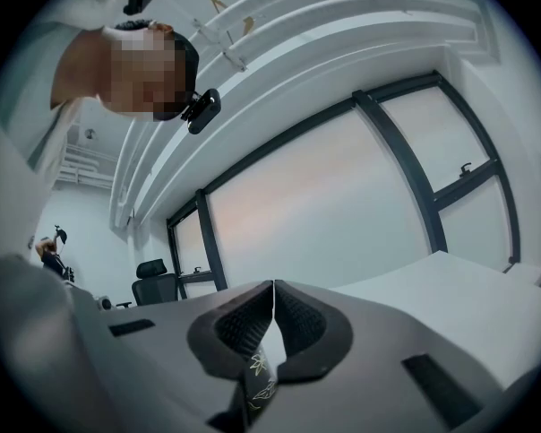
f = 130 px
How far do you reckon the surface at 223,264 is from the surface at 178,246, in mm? 904 mm
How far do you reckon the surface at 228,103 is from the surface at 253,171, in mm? 587 mm
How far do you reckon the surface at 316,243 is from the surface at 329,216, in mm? 201 mm
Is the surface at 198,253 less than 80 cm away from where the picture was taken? no
